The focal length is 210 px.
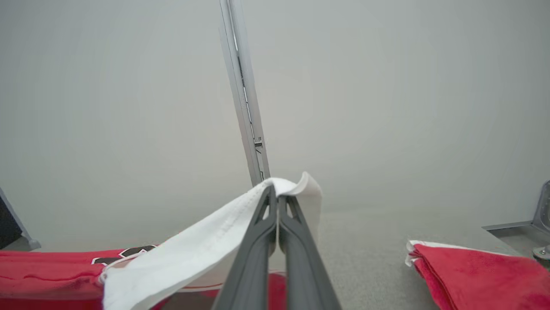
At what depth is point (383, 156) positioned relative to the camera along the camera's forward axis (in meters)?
0.665

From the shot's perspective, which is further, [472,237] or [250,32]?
[250,32]

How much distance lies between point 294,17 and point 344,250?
1.996 ft

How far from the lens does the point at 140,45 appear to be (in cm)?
60.8

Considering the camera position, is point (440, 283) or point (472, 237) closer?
point (440, 283)

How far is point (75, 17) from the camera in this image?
585 mm

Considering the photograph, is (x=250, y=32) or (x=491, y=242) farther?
(x=250, y=32)

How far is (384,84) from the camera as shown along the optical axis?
607 millimetres

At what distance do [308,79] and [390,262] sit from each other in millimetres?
522

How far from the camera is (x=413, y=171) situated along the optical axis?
666 mm

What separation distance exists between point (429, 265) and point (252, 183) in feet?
1.835

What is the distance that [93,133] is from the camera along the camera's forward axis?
2.252ft

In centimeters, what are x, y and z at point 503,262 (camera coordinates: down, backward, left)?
(9.9, -21.5, -24.7)

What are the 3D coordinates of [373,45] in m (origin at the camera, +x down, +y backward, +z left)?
(-0.350, -0.583, -0.274)

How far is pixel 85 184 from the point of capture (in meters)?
0.743

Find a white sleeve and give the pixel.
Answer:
[206,254]

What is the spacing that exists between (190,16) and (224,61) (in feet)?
0.491

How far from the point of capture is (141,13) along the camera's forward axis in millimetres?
582
